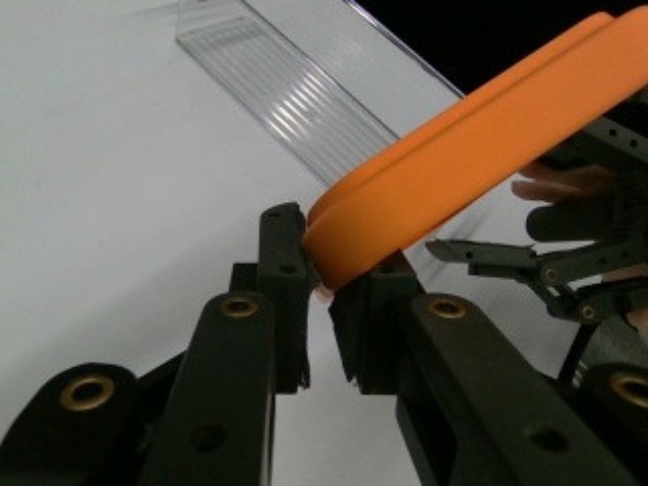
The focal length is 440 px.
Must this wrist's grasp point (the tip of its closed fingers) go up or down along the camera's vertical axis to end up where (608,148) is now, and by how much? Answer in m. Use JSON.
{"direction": "up", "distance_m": 0.044}

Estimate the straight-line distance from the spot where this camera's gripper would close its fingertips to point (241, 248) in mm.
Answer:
175

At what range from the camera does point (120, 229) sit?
0.251 metres

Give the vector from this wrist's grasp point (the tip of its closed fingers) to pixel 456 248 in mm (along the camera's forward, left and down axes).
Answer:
(132, -70, 1)

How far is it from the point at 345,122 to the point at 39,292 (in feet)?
0.890

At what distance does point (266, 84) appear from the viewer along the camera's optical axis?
37.2 cm

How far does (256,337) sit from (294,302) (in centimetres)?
1.6

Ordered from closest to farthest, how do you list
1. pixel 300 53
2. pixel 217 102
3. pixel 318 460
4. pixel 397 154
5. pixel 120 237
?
pixel 397 154 < pixel 318 460 < pixel 120 237 < pixel 217 102 < pixel 300 53

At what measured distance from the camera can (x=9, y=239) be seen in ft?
0.729

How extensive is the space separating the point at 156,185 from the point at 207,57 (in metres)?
0.144

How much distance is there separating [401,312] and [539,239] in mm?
250

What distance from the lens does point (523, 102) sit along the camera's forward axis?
9.3 centimetres

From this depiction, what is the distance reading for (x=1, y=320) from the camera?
20.1 cm

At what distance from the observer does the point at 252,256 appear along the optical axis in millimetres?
279

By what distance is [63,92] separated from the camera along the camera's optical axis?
287 millimetres

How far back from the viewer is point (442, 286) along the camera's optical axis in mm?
329

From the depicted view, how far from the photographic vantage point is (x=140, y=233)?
0.255m

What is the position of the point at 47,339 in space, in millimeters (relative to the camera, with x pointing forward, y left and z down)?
(205, 136, 48)

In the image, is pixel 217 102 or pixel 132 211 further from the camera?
pixel 217 102

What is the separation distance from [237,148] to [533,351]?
26.2 cm

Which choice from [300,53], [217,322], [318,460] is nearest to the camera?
[217,322]

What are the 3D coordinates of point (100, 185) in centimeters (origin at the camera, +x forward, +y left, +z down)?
(26.1, 13.9, -3.6)

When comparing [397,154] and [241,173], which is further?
[241,173]

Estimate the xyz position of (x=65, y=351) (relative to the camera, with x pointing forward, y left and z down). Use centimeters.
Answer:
(20.6, 12.7, 5.3)

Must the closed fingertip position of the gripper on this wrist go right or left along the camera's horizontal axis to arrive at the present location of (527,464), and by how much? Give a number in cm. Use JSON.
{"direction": "right", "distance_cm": 2.1}

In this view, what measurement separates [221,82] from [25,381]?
25.8 cm

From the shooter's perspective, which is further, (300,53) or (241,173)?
(300,53)
